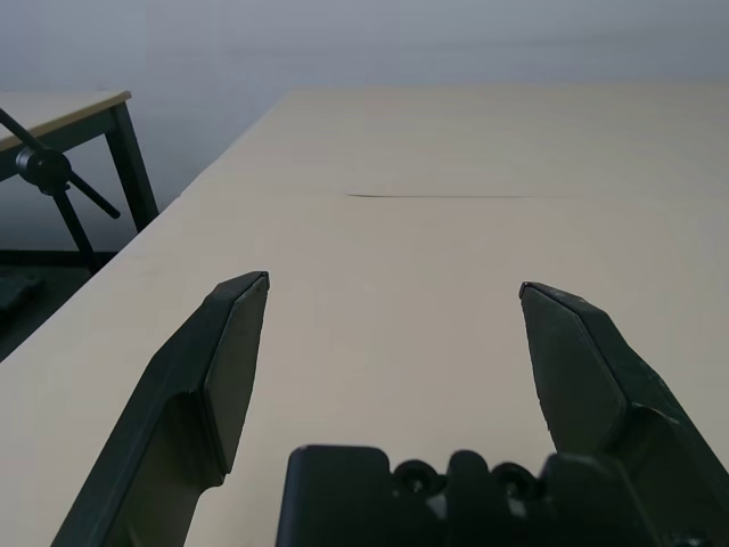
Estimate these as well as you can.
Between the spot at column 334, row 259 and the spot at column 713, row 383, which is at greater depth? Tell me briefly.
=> The spot at column 334, row 259, by depth.
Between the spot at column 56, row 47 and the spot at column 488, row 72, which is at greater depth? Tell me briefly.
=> The spot at column 56, row 47, by depth.
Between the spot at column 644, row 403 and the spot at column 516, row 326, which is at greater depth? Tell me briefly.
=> The spot at column 516, row 326, by depth.
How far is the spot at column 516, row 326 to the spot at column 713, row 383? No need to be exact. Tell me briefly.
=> About 4 inches.
